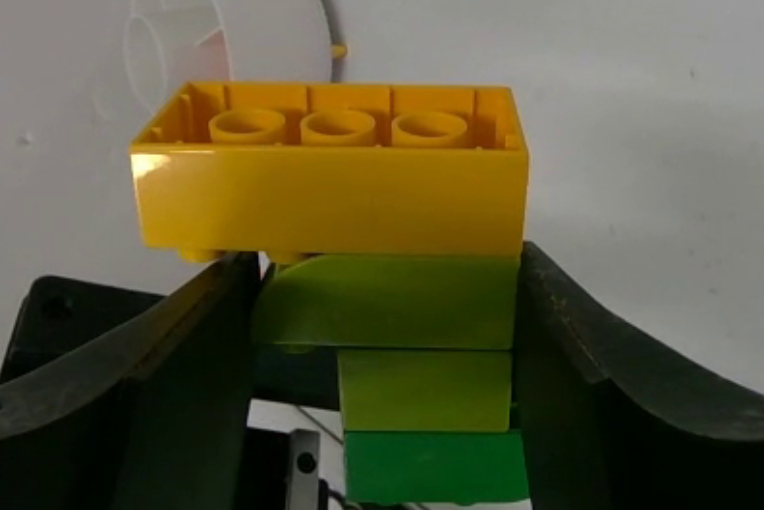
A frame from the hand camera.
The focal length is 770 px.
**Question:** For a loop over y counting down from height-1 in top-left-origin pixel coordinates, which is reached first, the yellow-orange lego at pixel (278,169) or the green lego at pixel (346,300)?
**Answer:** the green lego

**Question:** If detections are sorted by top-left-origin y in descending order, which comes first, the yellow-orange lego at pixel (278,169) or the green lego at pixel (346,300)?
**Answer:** the green lego

